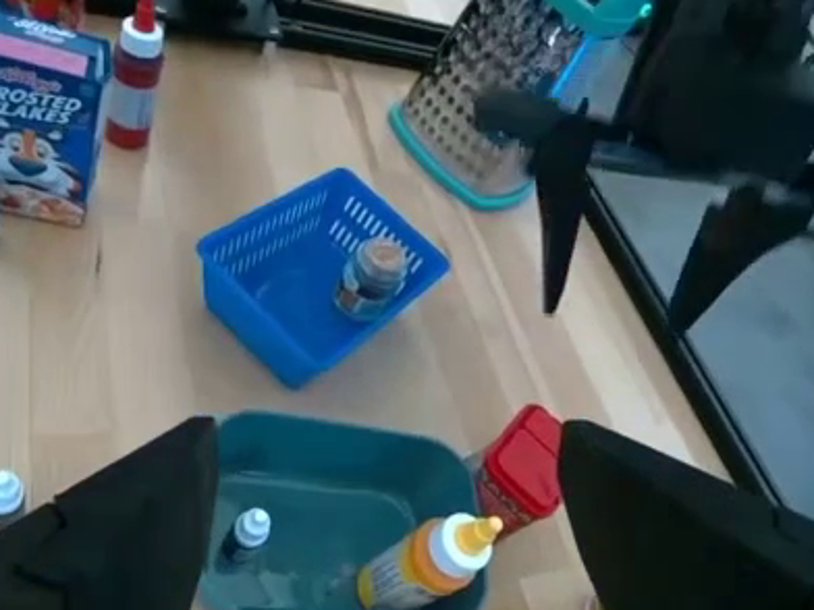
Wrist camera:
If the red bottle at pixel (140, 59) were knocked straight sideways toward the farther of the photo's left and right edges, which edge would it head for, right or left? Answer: right
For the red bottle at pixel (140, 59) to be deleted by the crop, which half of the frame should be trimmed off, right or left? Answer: left
